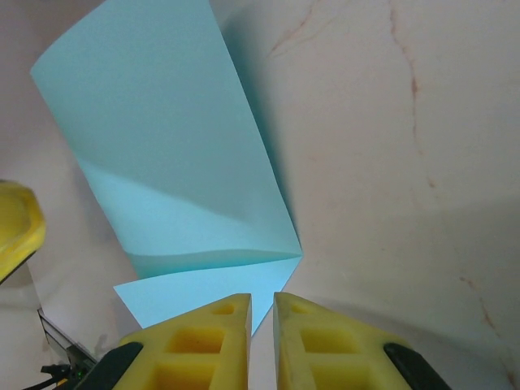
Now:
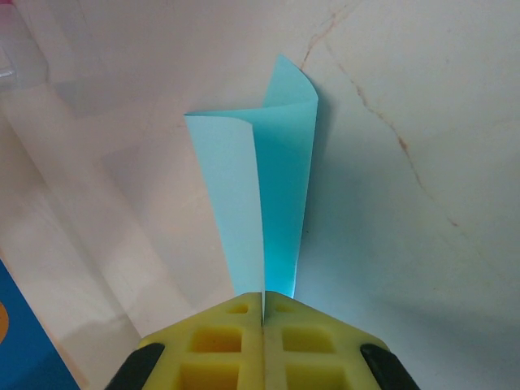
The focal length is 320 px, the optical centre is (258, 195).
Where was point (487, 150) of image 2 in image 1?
[499, 111]
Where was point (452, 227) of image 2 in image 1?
[429, 188]
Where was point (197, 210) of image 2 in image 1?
hidden
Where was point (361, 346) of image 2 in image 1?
on the gripper
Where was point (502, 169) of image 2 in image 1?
[506, 135]
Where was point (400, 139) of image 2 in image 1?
[414, 81]
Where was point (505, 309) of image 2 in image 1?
[444, 280]
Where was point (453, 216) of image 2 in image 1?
[434, 177]
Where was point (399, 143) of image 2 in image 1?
[411, 85]
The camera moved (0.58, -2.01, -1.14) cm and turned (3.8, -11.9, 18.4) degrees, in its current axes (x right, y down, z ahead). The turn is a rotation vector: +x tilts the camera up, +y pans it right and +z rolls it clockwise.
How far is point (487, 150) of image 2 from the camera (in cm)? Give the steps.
In image 1: (499, 111)
Lens distortion: small
Corrected for the turn = (499, 111) rotated by (-3.8, 11.9, -18.4) degrees = (568, 24)
Shift in y = 24 - 150 = -126 px
Pixels from centre = 24 - 195 = -171 px
Depth = (focal length · move down - pixels from centre · move ahead) / shift = (320 · (-2.01) - (-171) · (-1.14)) / (-126) = (-643.2 - 194.94) / (-126) = -838.14 / (-126) = 6.7 cm
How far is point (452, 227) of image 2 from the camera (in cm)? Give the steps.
In image 1: (429, 188)
Lens distortion: small
Corrected for the turn = (429, 188) rotated by (-3.8, 11.9, -18.4) degrees = (514, 137)
Shift in y = 137 - 227 = -90 px
Pixels from centre = 137 - 195 = -58 px
Depth = (focal length · move down - pixels from centre · move ahead) / shift = (320 · (-2.01) - (-58) · (-1.14)) / (-90) = (-643.2 - 66.12) / (-90) = -709.32 / (-90) = 7.9 cm
